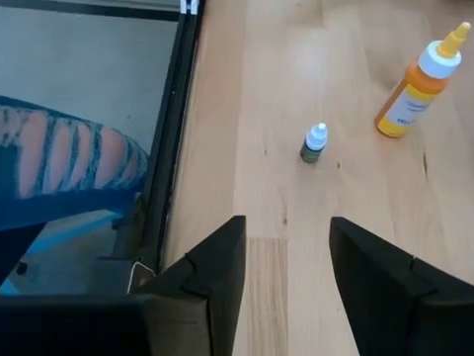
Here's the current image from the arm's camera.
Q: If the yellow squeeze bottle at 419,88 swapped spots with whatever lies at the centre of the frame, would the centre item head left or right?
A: right
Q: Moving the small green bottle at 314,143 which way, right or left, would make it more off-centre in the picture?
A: right
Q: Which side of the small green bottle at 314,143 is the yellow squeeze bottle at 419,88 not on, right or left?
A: left
